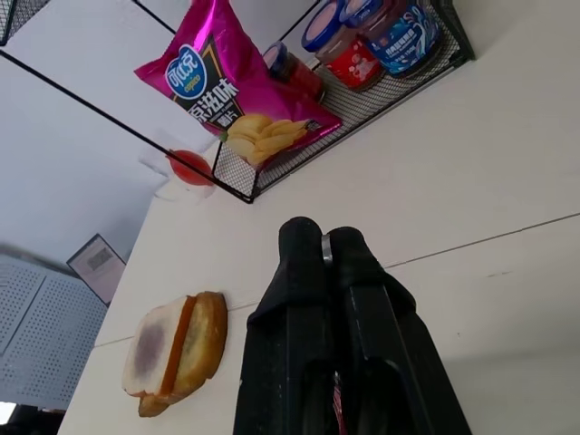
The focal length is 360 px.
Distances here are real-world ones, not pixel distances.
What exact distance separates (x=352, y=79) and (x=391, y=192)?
0.15 metres

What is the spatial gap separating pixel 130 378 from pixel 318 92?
1.327 ft

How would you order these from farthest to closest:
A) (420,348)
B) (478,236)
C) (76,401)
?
(76,401), (478,236), (420,348)

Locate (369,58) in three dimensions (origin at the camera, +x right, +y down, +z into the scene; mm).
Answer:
(83, -157, 349)

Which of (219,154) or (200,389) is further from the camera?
(219,154)

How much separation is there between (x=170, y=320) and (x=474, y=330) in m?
0.32

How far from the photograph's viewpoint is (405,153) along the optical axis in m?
0.29

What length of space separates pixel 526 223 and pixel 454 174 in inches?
2.53

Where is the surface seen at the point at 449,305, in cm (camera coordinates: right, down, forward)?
(9.6, 5.2, 20.7)

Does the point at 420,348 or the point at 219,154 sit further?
the point at 219,154

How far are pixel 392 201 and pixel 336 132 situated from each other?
130 millimetres

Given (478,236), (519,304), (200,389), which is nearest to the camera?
(519,304)

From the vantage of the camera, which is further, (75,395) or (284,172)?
(75,395)

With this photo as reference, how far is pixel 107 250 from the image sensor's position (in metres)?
1.03

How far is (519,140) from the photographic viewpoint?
0.726 feet

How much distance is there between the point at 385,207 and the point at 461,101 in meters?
0.10

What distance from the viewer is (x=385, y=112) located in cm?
33.9

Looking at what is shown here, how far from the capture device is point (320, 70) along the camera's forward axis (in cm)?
47.6

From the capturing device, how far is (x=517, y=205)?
0.667 ft

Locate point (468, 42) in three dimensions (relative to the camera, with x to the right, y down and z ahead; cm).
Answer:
(15.1, -14.4, 28.8)

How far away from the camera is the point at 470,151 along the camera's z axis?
24.5 cm

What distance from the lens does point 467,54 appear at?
282mm

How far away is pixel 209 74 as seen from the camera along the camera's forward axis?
0.34 m
